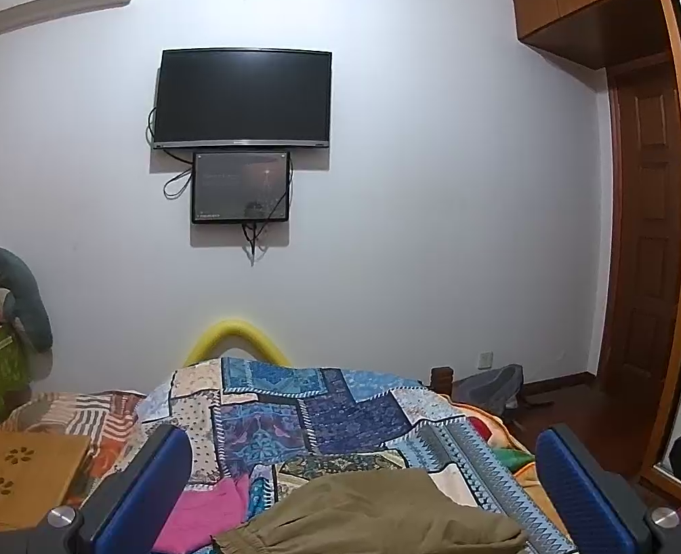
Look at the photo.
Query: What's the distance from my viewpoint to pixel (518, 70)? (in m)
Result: roughly 1.98 meters
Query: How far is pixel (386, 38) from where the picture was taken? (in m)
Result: roughly 1.77 meters
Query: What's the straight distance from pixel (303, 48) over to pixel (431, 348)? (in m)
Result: roughly 1.56 meters
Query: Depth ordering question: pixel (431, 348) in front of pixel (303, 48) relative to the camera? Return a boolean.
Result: false
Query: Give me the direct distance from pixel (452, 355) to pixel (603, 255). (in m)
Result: roughly 1.23 meters
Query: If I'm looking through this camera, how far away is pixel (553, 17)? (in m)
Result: roughly 1.64 meters
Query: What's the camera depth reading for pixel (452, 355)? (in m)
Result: roughly 2.07 meters
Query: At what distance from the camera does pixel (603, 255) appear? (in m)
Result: roughly 2.27 meters
